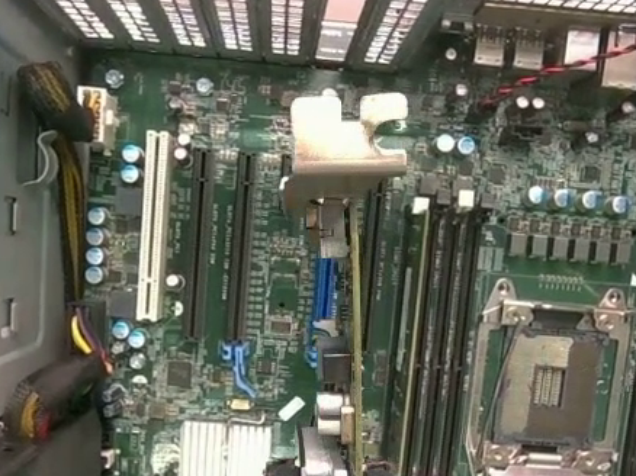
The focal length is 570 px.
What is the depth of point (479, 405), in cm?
28.3
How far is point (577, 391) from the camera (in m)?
0.282
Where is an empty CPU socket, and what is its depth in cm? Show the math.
Pixel: (545, 383)
Edges: (470, 377), (625, 391)
Size in pixels = sqrt((625 - 470)^2 + (391 - 377)^2) = 156 px
True size: about 8.0 cm
Depth = focal length * true size / size in pixels = 570 * 8.0 / 156 = 29.2 cm
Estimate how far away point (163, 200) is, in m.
0.256
